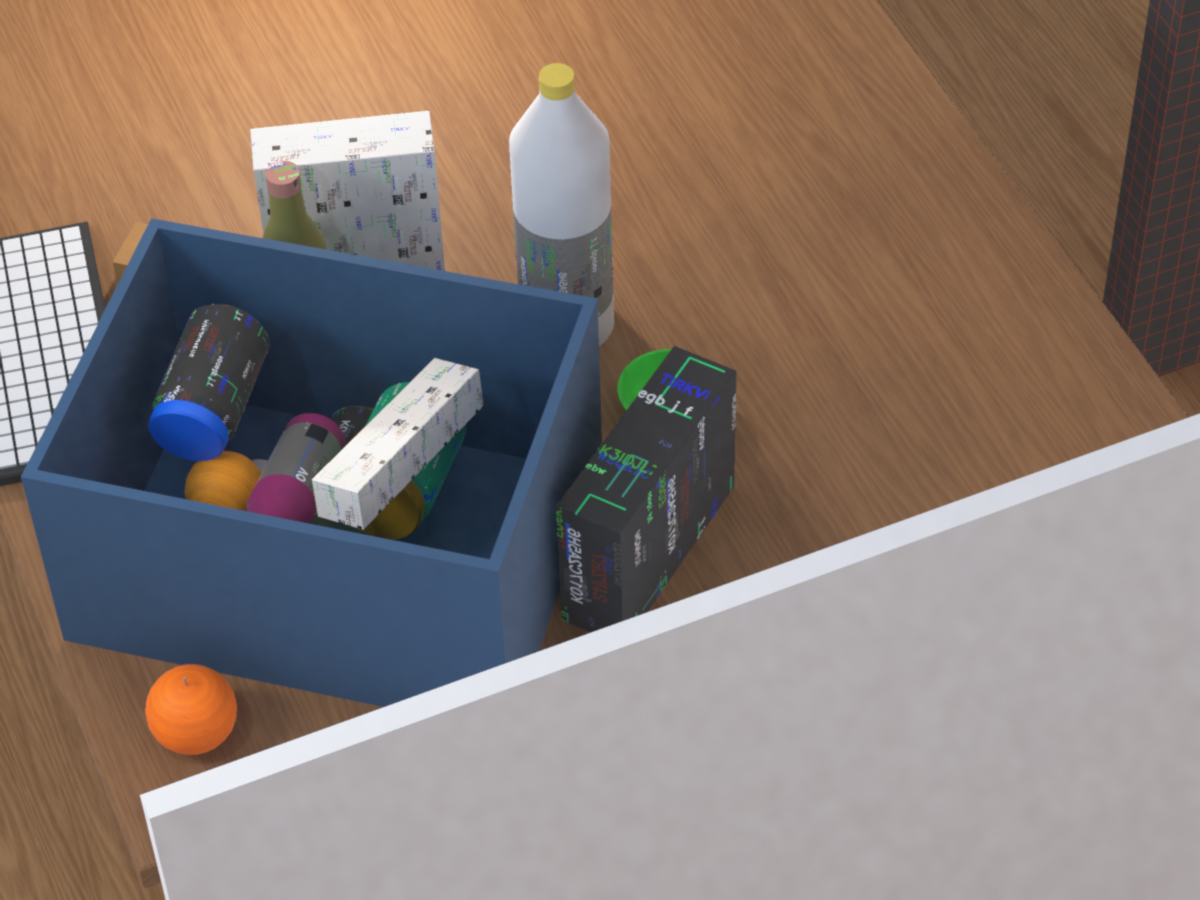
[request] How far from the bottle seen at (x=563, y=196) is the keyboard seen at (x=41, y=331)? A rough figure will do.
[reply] The distance is about 0.5 m.
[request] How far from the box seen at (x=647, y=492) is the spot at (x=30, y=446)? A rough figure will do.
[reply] The distance is about 0.6 m.
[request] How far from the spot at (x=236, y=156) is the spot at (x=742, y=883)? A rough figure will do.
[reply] The distance is about 1.0 m.
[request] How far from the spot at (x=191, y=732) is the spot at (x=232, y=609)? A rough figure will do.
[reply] The distance is about 0.1 m.
